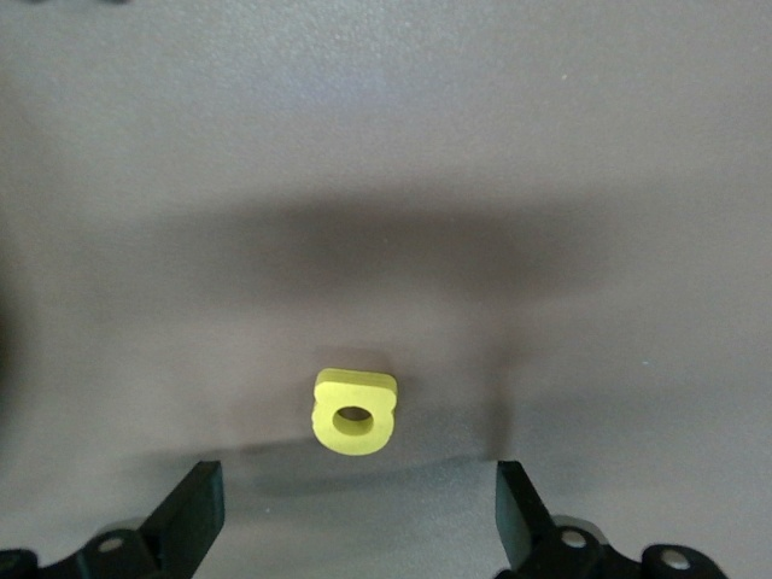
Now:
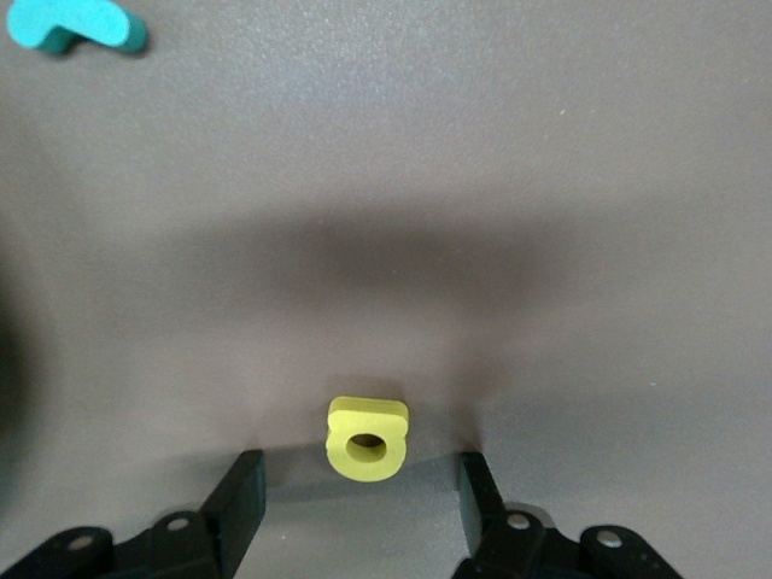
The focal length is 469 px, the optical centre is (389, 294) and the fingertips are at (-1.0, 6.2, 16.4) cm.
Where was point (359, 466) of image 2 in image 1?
[346, 440]
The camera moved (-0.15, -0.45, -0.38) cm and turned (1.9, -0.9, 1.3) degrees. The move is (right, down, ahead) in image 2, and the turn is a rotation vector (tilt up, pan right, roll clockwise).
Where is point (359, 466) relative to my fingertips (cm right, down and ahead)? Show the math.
Same point in image 1: (346, 440)
Lens distortion: small
Without the rotation = (346, 440) rotated by (-1.9, 0.9, -1.3) degrees = (357, 458)
Disparity in y = 458 - 466 = -8 px, too small to triangulate
Estimated depth ≈ 14.2 cm
Right of the camera = (x - centre x) * depth / focal length = (359 - 389) * 14.2 / 469 = -0.9 cm
Down from the camera = (y - centre y) * depth / focal length = (466 - 294) * 14.2 / 469 = 5.2 cm
From the fingertips = (right, down, depth) - fingertips = (-0.9, 5.2, 14.2) - (-1.0, 6.2, 16.4) = (0.1, -1.0, -2.2) cm
Between the fingers? maybe
